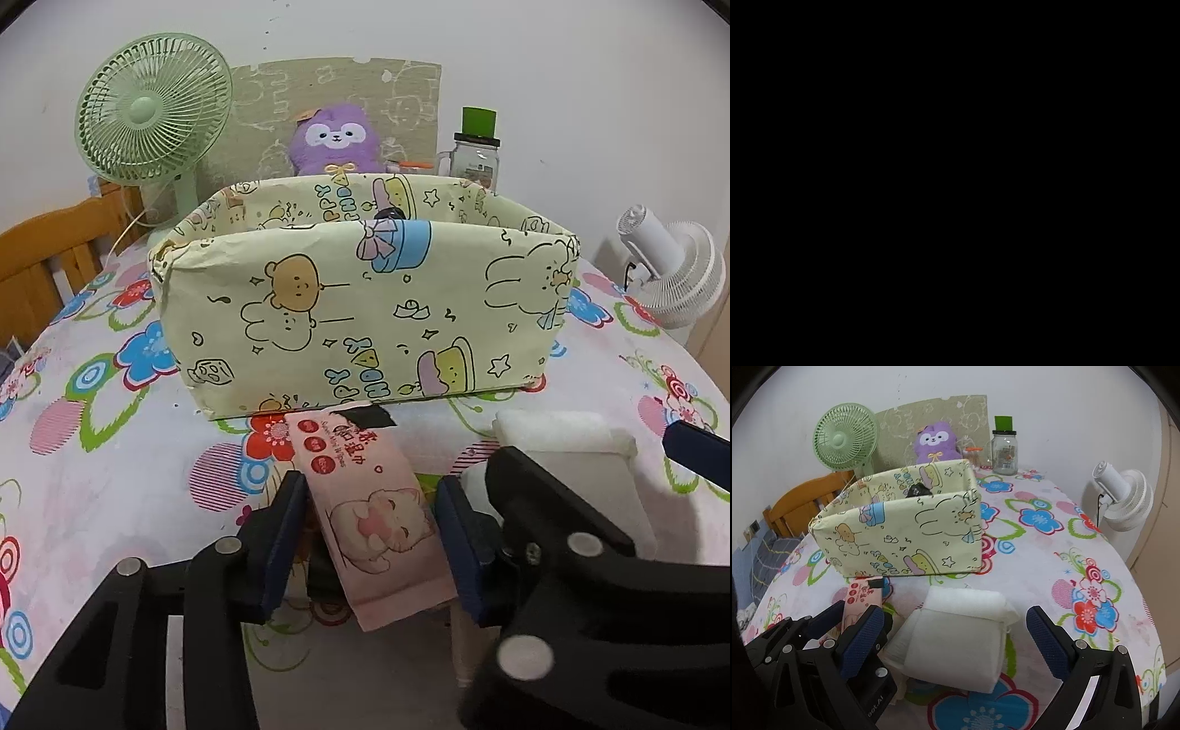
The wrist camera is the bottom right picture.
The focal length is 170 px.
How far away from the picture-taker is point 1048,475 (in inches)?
22.11

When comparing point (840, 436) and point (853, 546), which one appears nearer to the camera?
point (853, 546)

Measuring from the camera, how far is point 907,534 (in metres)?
0.16

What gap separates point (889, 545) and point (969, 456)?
1.484 ft

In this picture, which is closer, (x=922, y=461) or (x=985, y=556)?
(x=985, y=556)

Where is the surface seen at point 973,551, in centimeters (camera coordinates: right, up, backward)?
(1.9, 0.6, -17.2)

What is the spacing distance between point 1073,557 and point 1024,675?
0.542 ft

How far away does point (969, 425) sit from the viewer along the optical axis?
46.6 cm

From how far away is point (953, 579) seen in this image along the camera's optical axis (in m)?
0.19

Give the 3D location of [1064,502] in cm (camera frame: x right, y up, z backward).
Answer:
(24.1, 12.0, -31.0)

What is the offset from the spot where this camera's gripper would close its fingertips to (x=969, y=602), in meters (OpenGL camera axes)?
(0.011, 0.000, -0.009)

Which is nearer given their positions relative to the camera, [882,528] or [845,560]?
[882,528]

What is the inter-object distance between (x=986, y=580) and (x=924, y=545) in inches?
3.04

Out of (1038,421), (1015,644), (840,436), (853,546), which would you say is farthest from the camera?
(1038,421)

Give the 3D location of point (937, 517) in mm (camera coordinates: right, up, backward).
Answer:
(-15, 34, -144)

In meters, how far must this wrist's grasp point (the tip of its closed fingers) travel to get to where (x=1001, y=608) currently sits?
0.04

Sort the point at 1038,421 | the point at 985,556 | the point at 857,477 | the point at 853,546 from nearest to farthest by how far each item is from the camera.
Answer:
the point at 853,546
the point at 985,556
the point at 1038,421
the point at 857,477

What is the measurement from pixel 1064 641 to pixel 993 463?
50.7 centimetres

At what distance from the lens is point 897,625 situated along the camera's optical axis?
157mm

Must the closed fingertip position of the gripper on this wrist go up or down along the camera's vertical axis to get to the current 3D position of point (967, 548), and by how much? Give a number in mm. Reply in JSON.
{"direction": "up", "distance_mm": 46}

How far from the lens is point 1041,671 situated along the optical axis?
0.351 feet

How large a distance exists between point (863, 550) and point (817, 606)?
0.408ft

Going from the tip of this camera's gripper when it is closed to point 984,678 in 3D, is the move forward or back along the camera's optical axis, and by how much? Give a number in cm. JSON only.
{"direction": "back", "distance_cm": 3.2}

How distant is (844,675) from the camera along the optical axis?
5.2 cm

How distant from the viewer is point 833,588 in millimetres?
203

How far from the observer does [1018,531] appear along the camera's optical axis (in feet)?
0.81

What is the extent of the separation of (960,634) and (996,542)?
0.488ft
